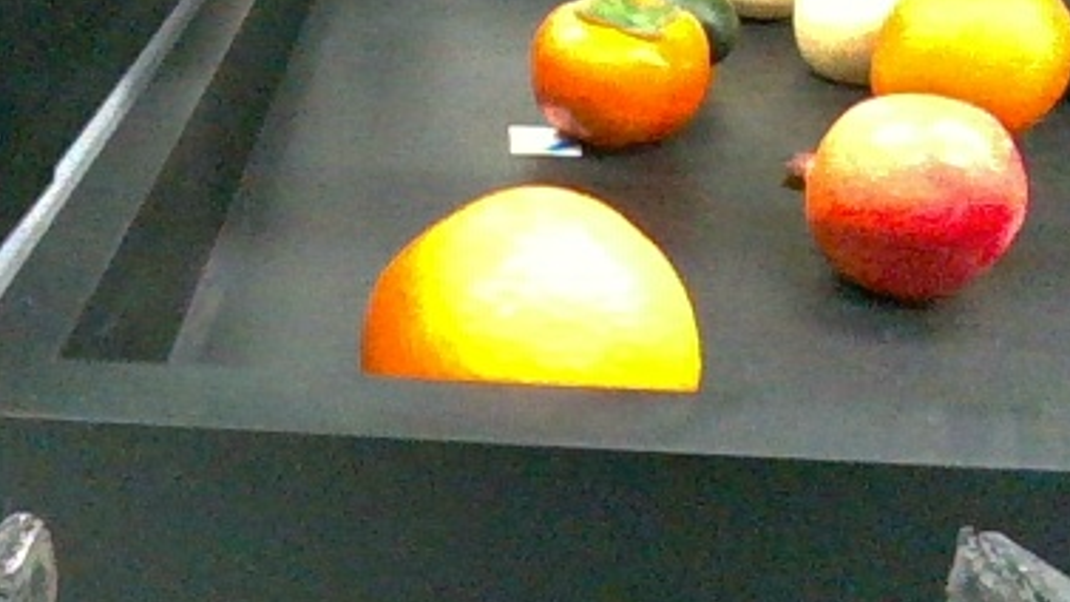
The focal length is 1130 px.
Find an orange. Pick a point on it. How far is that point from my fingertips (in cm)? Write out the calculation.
Where the fingertips would meet: at (496, 562), depth ≈ 10.2 cm
Orange: at (535, 285), depth ≈ 28.2 cm
Ahead = object depth - fingertip depth = 28.2 - 10.2 = 18.0 cm
Right of the fingertips ≈ 2.5 cm
Down from the fingertips ≈ -3.1 cm
Distance = √(ahead² + right² + down²) = √(18.0² + 2.5² + (-3.1)²) = 18.4 cm
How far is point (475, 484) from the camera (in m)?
0.232
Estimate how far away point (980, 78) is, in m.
0.544
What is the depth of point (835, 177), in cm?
42.0
